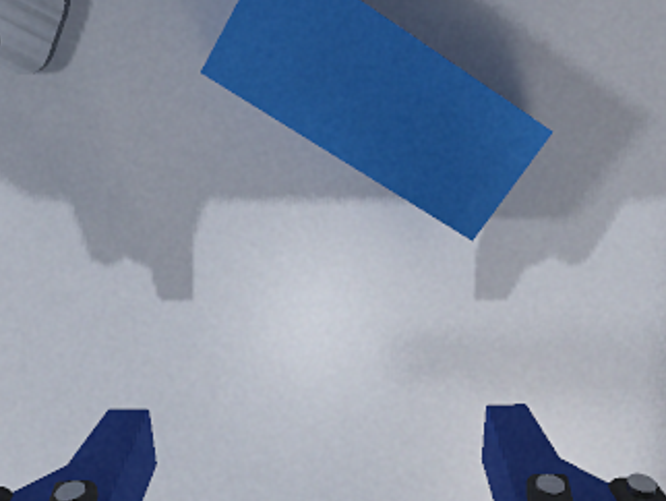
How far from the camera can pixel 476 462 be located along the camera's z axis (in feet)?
0.62

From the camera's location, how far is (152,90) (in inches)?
6.05

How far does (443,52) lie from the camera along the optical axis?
0.489 ft

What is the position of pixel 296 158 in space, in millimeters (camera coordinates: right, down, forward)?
(-8, -21, 158)

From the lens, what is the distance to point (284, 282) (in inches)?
6.67

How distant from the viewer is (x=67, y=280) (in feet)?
0.56

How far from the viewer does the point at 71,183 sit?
16.2 cm

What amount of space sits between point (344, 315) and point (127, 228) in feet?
0.19

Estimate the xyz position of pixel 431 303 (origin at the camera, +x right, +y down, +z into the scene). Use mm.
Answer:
(25, 14, 171)

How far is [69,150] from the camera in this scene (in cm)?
15.9

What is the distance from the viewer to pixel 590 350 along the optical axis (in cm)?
17.4

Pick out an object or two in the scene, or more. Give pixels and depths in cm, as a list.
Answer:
- block (373, 94): 13.6 cm
